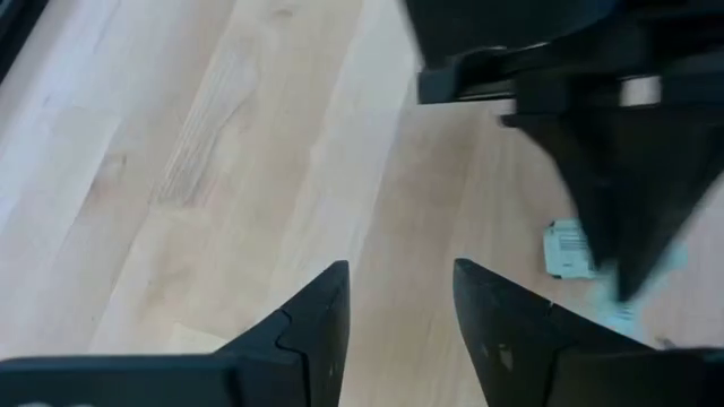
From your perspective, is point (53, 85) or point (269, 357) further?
point (53, 85)

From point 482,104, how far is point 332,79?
0.323 ft

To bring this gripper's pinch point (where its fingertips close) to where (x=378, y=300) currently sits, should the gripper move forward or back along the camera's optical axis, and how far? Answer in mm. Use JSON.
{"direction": "forward", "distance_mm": 92}

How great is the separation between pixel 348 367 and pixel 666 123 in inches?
6.70

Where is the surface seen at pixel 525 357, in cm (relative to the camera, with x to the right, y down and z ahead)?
(3.0, 2.8, 6.7)

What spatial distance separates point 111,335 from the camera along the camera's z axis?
21.5cm

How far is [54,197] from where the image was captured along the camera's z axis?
0.805 ft

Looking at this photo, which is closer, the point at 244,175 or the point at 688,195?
the point at 688,195

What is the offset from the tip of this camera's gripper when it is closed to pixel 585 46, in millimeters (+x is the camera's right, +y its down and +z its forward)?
(57, -68, 1)

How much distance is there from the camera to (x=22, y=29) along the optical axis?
0.28 meters

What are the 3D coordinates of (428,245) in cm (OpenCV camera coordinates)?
(3.5, 2.1, 20.6)

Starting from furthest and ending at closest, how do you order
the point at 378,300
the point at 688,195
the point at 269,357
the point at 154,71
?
the point at 154,71, the point at 378,300, the point at 688,195, the point at 269,357

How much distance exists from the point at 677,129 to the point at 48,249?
1.069ft

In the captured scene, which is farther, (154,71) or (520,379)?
(154,71)

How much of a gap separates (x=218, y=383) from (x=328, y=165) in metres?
0.20

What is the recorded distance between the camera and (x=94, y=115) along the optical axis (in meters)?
0.26

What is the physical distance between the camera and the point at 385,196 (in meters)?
0.22

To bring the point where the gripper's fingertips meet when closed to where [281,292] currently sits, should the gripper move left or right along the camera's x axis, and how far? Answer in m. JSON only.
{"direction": "left", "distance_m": 0.058}

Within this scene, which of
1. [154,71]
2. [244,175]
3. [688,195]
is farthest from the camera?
[154,71]

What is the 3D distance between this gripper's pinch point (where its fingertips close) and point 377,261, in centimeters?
9.8

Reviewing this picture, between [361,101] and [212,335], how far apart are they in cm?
16.7

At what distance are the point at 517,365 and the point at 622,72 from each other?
0.299 feet

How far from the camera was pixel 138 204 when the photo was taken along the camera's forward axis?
236 millimetres

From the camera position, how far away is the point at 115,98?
26.1cm

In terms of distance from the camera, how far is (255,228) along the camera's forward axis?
22.1 centimetres

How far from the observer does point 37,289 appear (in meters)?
0.23

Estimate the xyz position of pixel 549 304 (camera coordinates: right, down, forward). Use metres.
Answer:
(0.038, 0.020, 0.074)
